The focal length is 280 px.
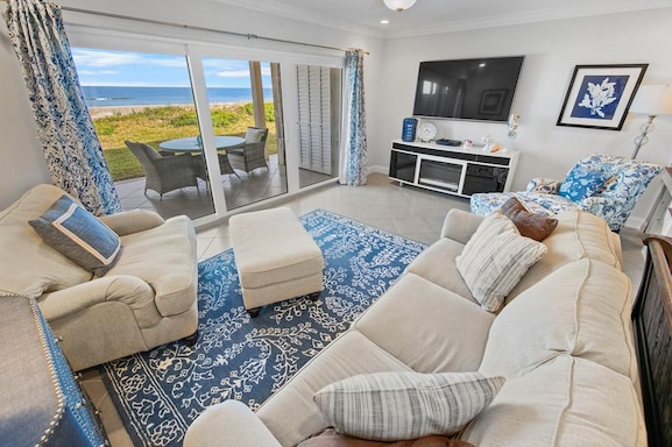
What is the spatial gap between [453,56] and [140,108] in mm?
4025

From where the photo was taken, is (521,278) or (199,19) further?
(199,19)

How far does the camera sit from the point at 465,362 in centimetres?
119

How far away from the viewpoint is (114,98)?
2.44 meters

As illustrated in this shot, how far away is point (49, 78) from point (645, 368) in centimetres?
364

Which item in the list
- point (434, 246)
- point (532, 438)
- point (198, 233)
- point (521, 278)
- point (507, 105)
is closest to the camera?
point (532, 438)

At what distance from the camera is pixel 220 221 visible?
3407 millimetres

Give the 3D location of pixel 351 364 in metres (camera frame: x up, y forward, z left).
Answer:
(-0.58, 1.17, -0.06)

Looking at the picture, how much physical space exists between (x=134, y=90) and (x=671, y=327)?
3646 mm

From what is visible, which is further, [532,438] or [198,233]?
[198,233]

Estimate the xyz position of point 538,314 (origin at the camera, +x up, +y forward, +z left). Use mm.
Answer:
(-327, 1020, -728)

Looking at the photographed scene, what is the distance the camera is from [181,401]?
4.89 feet

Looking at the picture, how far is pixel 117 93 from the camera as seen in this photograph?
2.44m

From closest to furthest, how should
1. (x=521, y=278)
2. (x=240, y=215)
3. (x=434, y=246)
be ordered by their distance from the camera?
(x=521, y=278) < (x=434, y=246) < (x=240, y=215)

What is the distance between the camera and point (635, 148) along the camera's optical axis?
3110 mm

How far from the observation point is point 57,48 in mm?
1899

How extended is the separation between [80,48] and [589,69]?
5005 mm

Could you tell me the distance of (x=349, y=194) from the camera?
14.1 ft

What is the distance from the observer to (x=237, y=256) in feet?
6.30

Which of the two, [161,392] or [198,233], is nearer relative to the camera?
[161,392]

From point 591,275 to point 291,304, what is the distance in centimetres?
172

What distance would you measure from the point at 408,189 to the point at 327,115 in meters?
1.77

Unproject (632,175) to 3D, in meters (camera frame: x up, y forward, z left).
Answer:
(0.45, 2.60, -2.76)
